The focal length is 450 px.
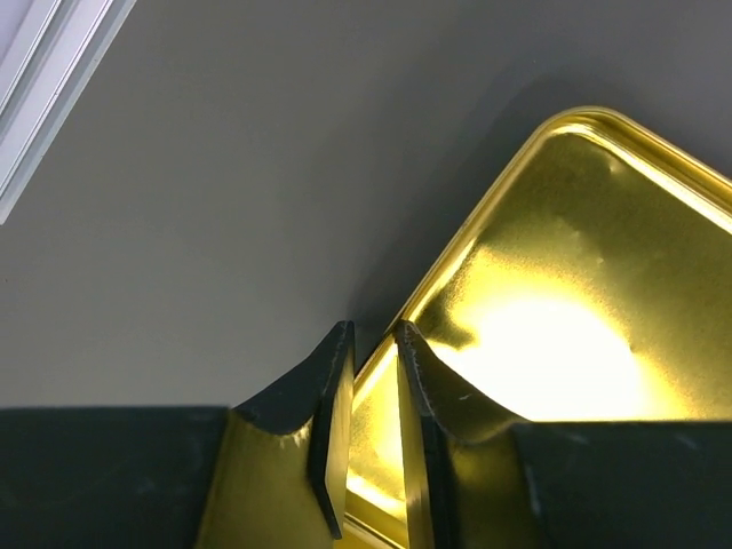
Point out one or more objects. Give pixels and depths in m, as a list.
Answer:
- gold lid [572,286]: 0.139 m

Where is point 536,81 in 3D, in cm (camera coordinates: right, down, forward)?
(4.7, -5.5, 12.6)

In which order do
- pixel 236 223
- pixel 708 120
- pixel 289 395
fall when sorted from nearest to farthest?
pixel 289 395
pixel 708 120
pixel 236 223

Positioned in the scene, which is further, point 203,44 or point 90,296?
point 90,296

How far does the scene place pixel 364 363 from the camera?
0.521 ft

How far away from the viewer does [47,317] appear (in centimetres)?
17.7

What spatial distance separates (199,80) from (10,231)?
0.324ft

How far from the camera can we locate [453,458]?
0.149 ft

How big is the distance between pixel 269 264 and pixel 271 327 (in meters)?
0.024

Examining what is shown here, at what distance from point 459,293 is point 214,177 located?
0.296 ft

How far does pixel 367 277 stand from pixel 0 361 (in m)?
0.165

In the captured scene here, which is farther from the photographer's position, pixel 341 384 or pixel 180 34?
pixel 180 34

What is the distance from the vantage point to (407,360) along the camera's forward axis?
0.107 m

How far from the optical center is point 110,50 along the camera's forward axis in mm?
143

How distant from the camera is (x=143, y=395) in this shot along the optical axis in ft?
0.593

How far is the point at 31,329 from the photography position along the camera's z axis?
0.181m

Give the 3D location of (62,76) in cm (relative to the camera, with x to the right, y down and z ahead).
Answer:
(-10.5, -6.7, 14.9)

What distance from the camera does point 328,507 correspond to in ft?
0.231
